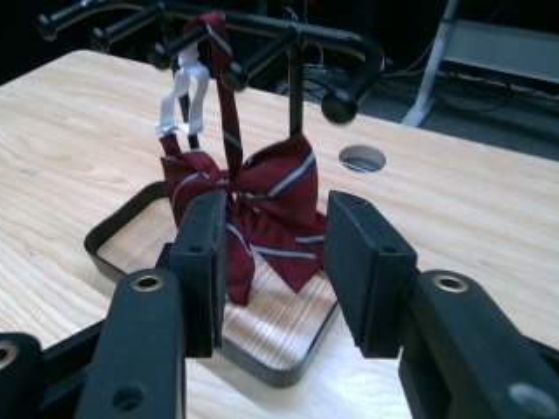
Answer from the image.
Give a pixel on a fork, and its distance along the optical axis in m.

This photo doesn't show any fork.

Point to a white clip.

(182,96)

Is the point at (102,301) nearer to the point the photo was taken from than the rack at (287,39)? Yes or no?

No

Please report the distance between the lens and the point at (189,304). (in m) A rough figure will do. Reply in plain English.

The camera sees the point at (189,304) at a depth of 0.08 metres.

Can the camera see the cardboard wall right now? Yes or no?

No

